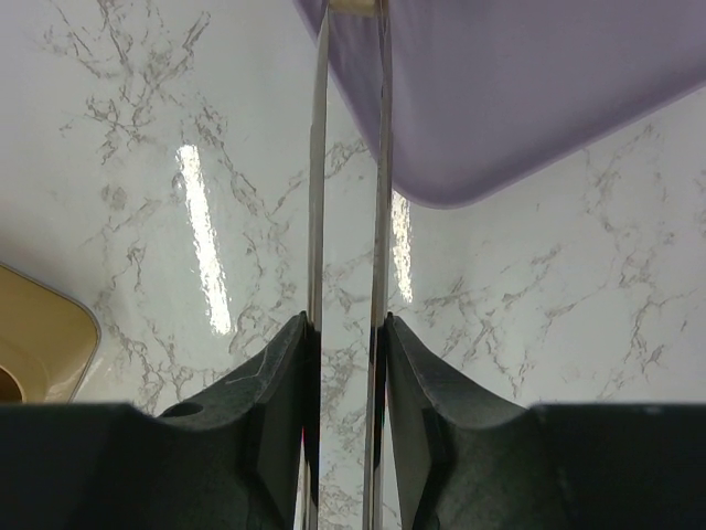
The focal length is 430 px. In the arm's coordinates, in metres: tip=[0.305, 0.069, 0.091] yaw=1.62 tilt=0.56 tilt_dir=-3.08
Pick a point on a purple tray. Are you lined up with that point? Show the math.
Purple tray: at (505, 83)
Where the gripper would land: (347, 259)
Gap right in the picture ~ 0.072 m
Gap up in the picture ~ 0.086 m
Picture right, in the arm's axes = (cos(yaw), sin(yaw)) = (cos(1.62), sin(1.62)) = (-0.049, 0.999)
Picture up, in the arm's axes = (-sin(yaw), cos(yaw)) = (-0.999, -0.049)
Move = gap right * picture right + gap up * picture up = 0.072 * (-0.049, 0.999) + 0.086 * (-0.999, -0.049) = (-0.089, 0.068) m
Target = tip + move = (0.305, 0.069) + (-0.089, 0.068) = (0.216, 0.137) m
Length of the move = sqrt((-0.089)**2 + 0.068**2) = 0.112 m
Lined up (within 0.02 m)? 0.112 >= 0.02, so no
